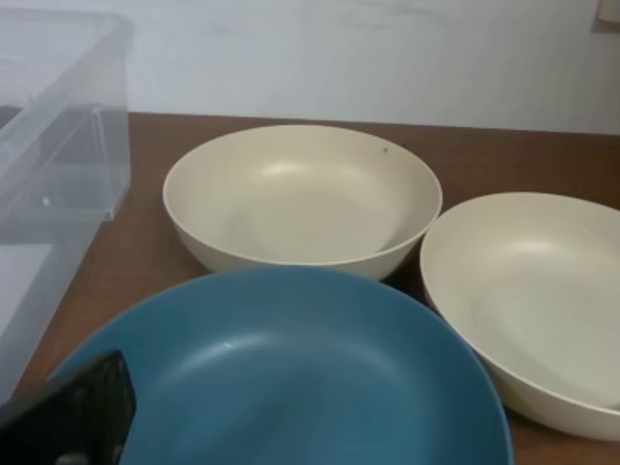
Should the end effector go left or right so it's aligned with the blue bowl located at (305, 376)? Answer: Hmm, left.
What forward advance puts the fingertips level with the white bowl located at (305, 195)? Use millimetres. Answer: Approx. 344 mm.
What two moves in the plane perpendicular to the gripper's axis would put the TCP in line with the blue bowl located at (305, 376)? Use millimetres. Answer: Shift 45 mm to the left and 144 mm down.
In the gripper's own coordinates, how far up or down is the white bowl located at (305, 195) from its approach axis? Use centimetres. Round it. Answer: Move 13 cm down.
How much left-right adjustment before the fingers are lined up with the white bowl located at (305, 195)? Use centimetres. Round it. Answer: Estimate: 7 cm to the left.
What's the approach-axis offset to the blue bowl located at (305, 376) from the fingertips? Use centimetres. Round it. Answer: Still 15 cm.
